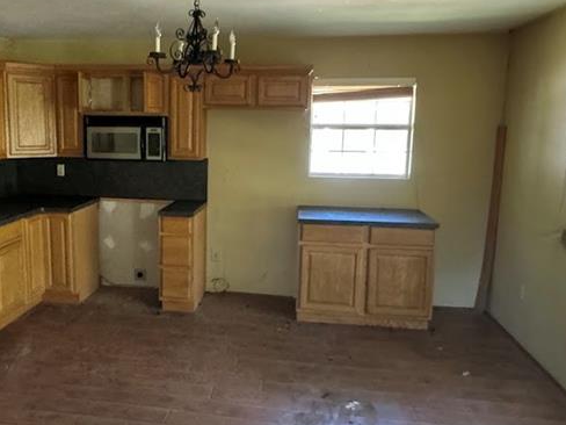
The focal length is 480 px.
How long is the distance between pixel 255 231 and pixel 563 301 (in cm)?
256

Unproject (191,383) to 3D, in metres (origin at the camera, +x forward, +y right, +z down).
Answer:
(3.18, -0.62, 1.12)

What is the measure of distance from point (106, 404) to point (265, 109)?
286cm

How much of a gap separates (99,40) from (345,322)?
3.57 meters

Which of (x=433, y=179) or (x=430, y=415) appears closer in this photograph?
(x=430, y=415)

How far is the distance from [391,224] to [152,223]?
92.2 inches

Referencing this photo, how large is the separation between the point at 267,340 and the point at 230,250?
1.28 metres

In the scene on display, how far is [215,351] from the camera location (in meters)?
3.66

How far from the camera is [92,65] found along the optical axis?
14.2 feet

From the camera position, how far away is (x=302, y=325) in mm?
4270

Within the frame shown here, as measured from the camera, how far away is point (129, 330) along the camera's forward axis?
3.91 m

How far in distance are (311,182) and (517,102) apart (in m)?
1.85

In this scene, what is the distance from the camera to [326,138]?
187 inches

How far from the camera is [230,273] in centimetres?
498

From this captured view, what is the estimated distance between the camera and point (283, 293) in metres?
4.99

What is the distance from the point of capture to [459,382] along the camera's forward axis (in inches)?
137

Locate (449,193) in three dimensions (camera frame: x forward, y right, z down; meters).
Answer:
(4.73, 1.49, -0.19)

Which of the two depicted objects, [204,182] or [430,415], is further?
[204,182]

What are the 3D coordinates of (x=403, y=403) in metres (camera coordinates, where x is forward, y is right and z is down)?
(3.16, 0.71, 1.17)

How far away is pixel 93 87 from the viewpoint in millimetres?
4461
